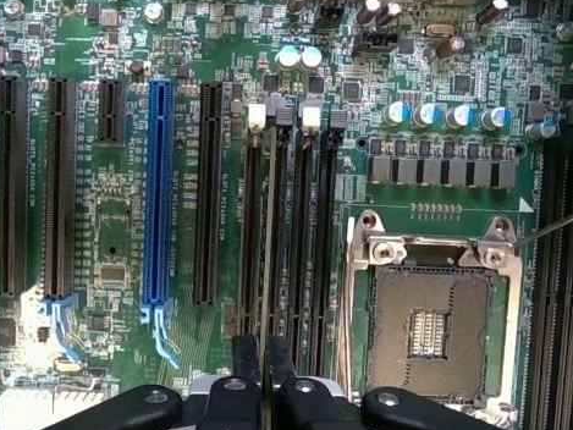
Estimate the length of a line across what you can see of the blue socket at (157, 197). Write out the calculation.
Actual size ≈ 9.0 cm
Opposite edges: (155, 307), (161, 80)
Size in pixels = √((161 - 155)² + (307 - 80)²) = 227 px
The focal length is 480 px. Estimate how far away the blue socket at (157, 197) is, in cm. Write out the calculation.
Distance from the camera = focal length × actual size / size in pixels = 480 × 9.0 / 227 = 19.0 cm
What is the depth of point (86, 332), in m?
0.204
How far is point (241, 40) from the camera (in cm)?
19.7
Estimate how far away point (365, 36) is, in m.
0.190
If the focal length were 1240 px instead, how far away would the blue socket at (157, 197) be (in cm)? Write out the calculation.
Distance from the camera = focal length × actual size / size in pixels = 1240 × 9.0 / 227 = 49.2 cm
